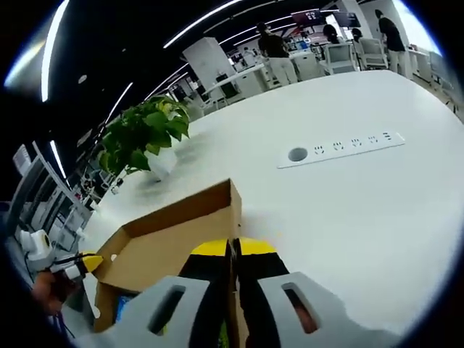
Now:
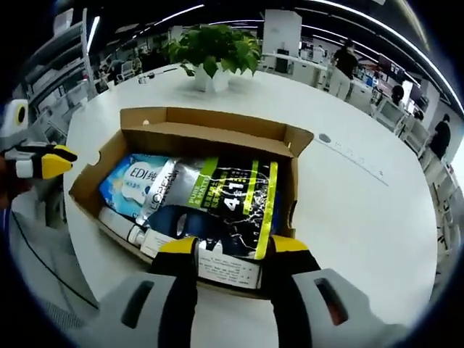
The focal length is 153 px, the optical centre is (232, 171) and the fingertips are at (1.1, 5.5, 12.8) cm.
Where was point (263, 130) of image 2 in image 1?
[206, 204]
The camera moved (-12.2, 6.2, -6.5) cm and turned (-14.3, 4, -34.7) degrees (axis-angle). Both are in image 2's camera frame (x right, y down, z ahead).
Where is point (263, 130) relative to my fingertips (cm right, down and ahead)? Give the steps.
Same point in image 1: (206, 204)
Lens distortion: small
Without the rotation = (206, 204) rotated by (14.3, -4, 34.7) degrees = (193, 144)
Shift in x = 193 − 263 = -70 px
Pixels from centre = 193 − 232 = -39 px
Depth = (focal length × move right − pixels from centre × move ahead) ÷ shift = (153 × (-12.2) − (-39) × (-6.5)) ÷ (-70) = (-1866.6 − 253.5) ÷ (-70) = -2120.1 ÷ (-70) = 30.3 cm
Right of the camera ≈ 6.3 cm
Down from the camera ≈ -8.5 cm
Offset = (right, down, depth) − fingertips = (6.3, -8.5, 30.3) − (1.1, 5.5, 12.8) = (5.2, -14.0, 17.5) cm
Would closing now pinch that exact spot? no
